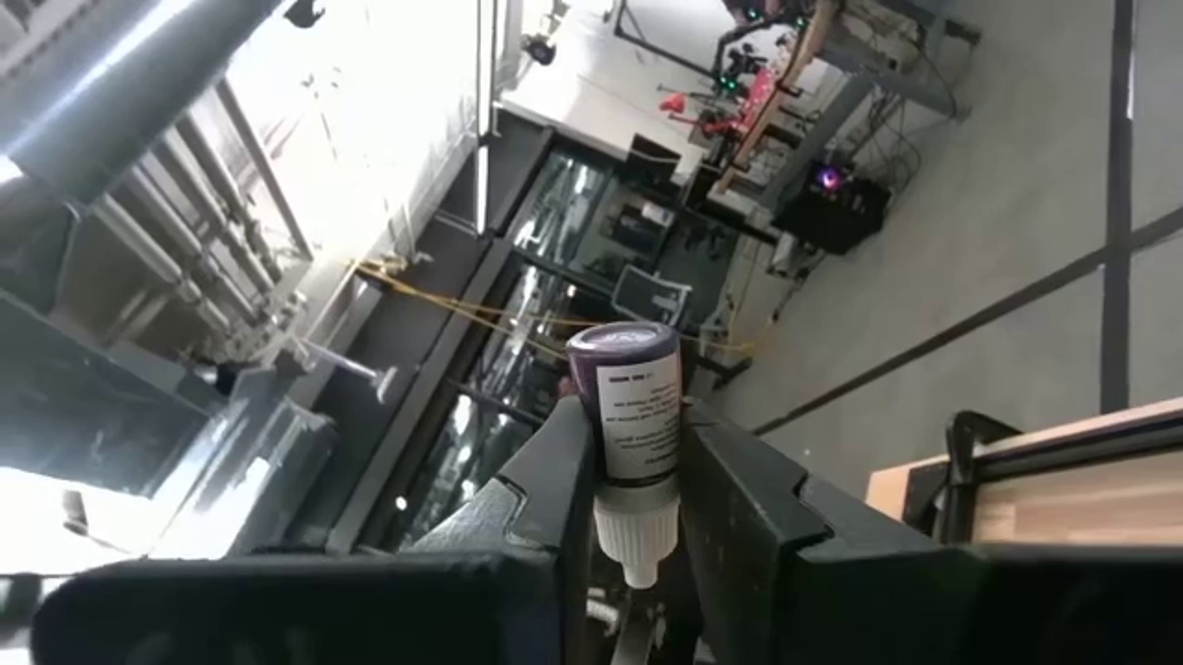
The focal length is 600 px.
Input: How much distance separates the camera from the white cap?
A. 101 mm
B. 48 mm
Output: A. 101 mm
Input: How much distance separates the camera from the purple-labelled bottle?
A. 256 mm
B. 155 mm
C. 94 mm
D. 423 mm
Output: C. 94 mm
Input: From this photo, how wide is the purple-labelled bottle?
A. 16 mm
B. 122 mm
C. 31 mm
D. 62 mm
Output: A. 16 mm
